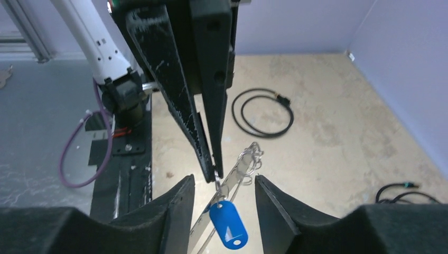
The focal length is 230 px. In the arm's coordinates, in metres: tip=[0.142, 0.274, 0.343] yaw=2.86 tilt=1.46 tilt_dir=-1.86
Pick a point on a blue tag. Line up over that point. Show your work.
Blue tag: pixel (224, 216)
Going straight down, the gripper lands at: (219, 197)
Gap right in the picture ≈ 0.004 m
Gap up in the picture ≈ -0.015 m
Picture right, in the arm's axes = (cos(yaw), sin(yaw)) = (cos(2.86), sin(2.86)) = (-0.961, 0.278)
Picture up, in the arm's axes = (-sin(yaw), cos(yaw)) = (-0.278, -0.961)
Move = gap right × picture right + gap up × picture up = 0.004 × (-0.961, 0.278) + (-0.015) × (-0.278, -0.961) = (0.000, 0.016) m
Target = tip + move = (0.142, 0.274) + (0.000, 0.016) = (0.142, 0.290) m
Length of the move = √(0.000² + 0.016²) = 0.016 m
Already lined up (within 0.02 m)? 0.016 < 0.02, so yes
